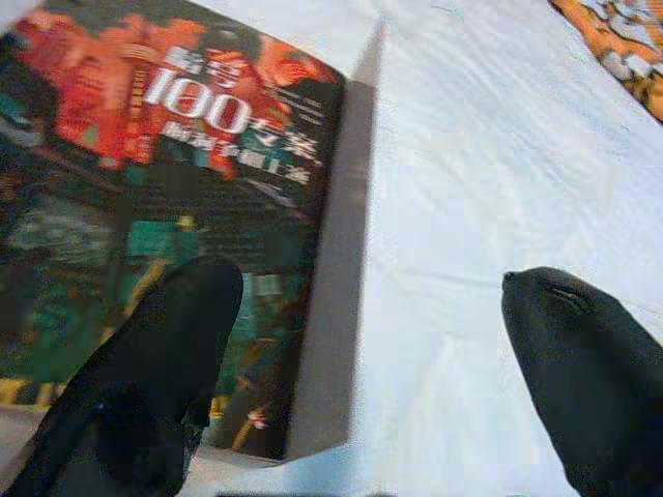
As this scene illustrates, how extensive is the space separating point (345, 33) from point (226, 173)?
0.201 meters

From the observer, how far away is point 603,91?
0.540 metres

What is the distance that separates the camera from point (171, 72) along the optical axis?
0.193 m

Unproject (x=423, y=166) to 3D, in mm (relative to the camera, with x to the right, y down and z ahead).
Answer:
(58, -55, 281)

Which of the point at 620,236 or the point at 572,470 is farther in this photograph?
the point at 620,236

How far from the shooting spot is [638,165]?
473 millimetres

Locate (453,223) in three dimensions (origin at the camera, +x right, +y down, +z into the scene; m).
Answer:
(0.074, -0.016, 0.267)

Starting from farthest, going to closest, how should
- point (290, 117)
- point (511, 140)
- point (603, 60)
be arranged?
point (603, 60) → point (511, 140) → point (290, 117)

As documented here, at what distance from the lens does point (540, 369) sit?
8.4 cm

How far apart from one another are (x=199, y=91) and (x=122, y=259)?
0.295ft

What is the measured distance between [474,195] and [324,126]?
126 mm

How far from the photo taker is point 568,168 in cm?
38.7

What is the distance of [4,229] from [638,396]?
170 mm

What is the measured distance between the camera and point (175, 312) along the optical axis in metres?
0.074

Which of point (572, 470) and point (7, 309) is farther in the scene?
point (7, 309)

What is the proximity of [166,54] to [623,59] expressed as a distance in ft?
2.158

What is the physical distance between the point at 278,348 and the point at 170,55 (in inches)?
5.74

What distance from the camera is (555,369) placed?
79 millimetres

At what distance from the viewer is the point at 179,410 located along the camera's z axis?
2.72 inches

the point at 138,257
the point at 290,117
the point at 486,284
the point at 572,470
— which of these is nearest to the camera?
the point at 572,470

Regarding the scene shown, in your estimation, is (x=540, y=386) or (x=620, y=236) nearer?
(x=540, y=386)

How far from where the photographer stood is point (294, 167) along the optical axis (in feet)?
0.662

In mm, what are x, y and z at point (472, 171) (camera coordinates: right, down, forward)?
(100, -57, 308)
